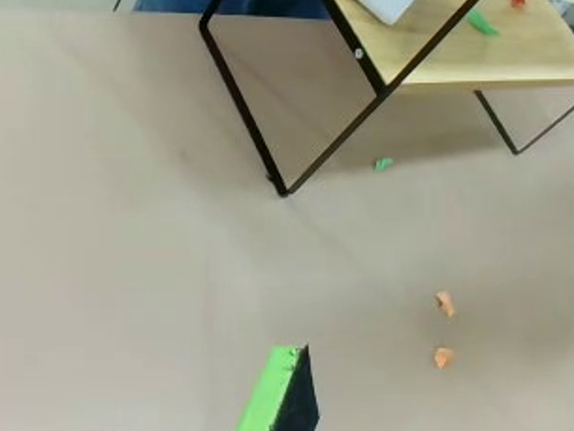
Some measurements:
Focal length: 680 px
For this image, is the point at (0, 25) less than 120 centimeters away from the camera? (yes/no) Yes
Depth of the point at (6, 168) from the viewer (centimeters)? 53.6 centimeters or so.
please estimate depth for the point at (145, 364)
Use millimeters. About 523 millimeters from the camera.
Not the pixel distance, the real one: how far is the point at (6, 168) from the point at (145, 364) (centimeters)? Roughly 20.1 centimeters.
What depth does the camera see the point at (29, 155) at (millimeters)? Depth: 559 millimeters.
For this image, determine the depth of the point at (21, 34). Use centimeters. Its depth is about 61.3 centimeters.
